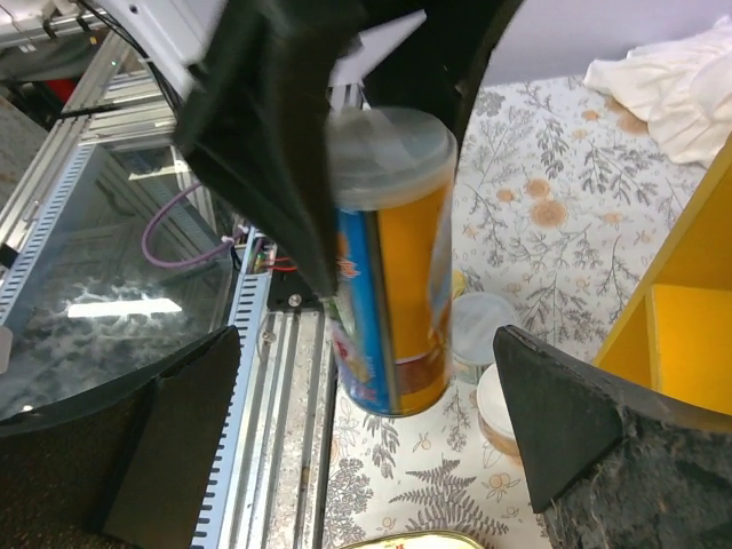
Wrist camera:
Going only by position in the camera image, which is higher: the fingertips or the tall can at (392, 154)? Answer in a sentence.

In the camera image, the tall can at (392, 154) appears higher than the fingertips.

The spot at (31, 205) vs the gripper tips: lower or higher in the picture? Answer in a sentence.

In the picture, the spot at (31, 205) appears higher than the gripper tips.

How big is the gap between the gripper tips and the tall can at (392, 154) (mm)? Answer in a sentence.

Measured from the fingertips, the tall can at (392, 154) is 62 millimeters away.

